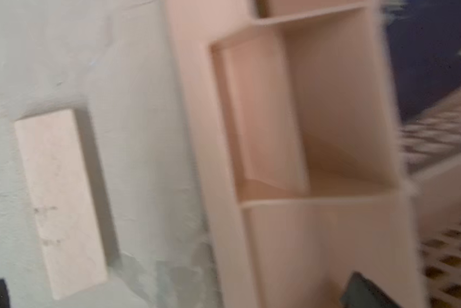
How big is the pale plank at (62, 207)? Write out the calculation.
Real size ≈ 8.8 cm
Edge pixels: (43, 115), (80, 290)
Size in pixels = √((80 - 43)² + (290 - 115)²) = 179 px
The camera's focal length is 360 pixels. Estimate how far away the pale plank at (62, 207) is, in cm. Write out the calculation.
Distance = focal length · real size / size in pixels = 360 · 8.8 / 179 = 17.7 cm
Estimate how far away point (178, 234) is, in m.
0.23
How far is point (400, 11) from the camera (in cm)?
17.1
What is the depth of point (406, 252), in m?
0.17
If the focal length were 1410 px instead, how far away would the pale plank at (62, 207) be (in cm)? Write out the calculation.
Distance = focal length · real size / size in pixels = 1410 · 8.8 / 179 = 69.3 cm
